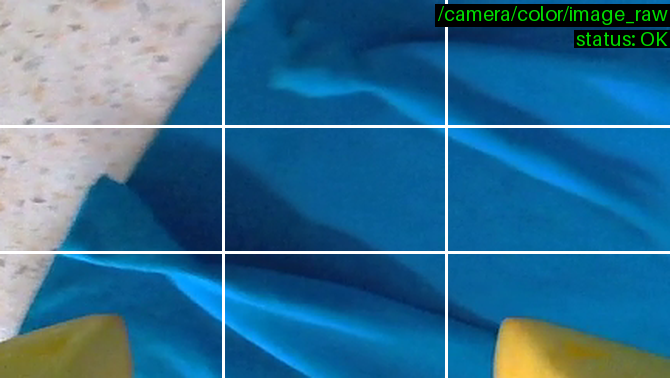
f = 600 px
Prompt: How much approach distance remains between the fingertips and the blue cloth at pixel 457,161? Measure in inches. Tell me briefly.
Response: Approximately 4.0 inches.

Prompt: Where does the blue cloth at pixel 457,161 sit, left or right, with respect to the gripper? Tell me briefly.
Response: From what I can see, right.

